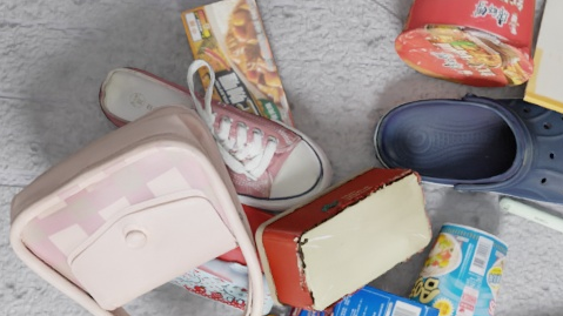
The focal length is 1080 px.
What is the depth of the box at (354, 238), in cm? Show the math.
Opposite edges: (269, 278), (424, 199)
True span parallel to the image plane: about 16.4 cm
Span in pixels = sqrt((424 - 269)^2 + (278 - 199)^2) = 174 px
Distance = focal length * true span / span in pixels = 1080 * 16.4 / 174 = 101.8 cm
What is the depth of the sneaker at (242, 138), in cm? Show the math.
Opposite edges: (100, 89), (323, 191)
True span parallel to the image plane: about 23.3 cm
Span in pixels = sqrt((323 - 100)^2 + (191 - 89)^2) = 245 px
Distance = focal length * true span / span in pixels = 1080 * 23.3 / 245 = 102.7 cm
